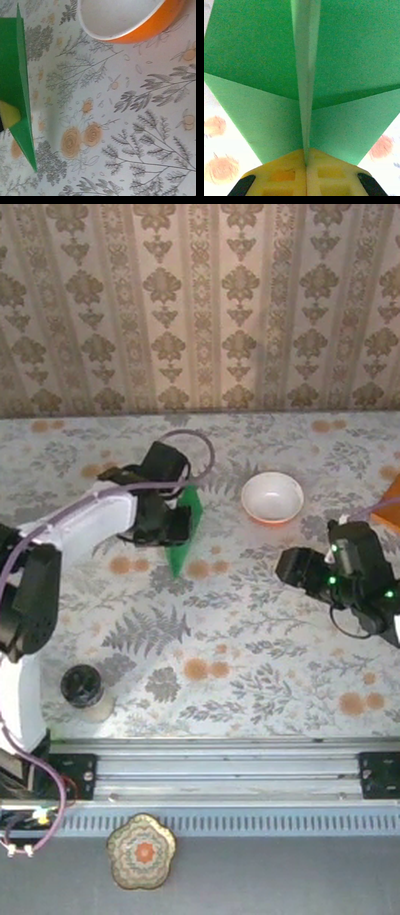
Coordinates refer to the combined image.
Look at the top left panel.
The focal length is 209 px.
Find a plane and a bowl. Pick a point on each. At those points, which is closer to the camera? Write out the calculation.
Plane: at (2, 69), depth ≈ 24.3 cm
Bowl: at (122, 18), depth ≈ 21.9 cm
Comparison: 21.9 < 24.3
Closer: bowl
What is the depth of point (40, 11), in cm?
37.3
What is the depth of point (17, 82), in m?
0.247
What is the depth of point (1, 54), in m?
0.242
